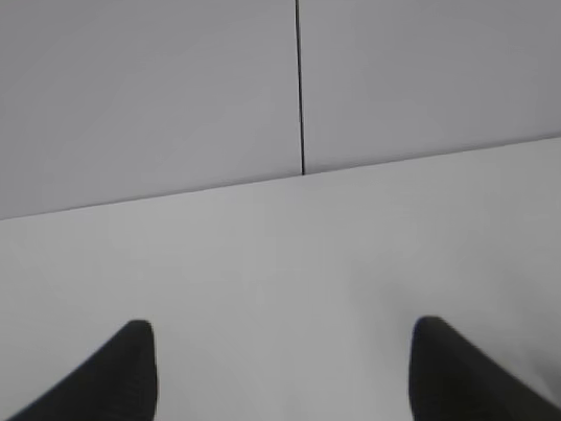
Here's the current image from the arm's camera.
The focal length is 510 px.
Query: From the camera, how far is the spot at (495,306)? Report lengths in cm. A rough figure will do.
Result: The spot at (495,306) sits 46 cm from the camera.
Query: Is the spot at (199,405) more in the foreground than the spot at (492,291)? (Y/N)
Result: Y
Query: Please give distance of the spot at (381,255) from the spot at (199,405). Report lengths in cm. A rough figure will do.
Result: The spot at (381,255) and the spot at (199,405) are 23 cm apart.
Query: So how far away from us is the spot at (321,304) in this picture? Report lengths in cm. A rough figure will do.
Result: Relative to the camera, the spot at (321,304) sits at a depth of 48 cm.
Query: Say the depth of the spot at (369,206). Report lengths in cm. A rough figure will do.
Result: The distance between the camera and the spot at (369,206) comes out to 59 cm.
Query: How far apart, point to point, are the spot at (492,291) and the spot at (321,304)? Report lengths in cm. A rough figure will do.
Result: Going straight from the spot at (492,291) to the spot at (321,304) covers 15 cm.
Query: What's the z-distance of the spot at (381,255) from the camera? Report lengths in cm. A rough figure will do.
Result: The distance from the camera to the spot at (381,255) is 52 cm.
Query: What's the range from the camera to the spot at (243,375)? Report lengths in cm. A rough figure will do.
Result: The spot at (243,375) is at a depth of 42 cm.
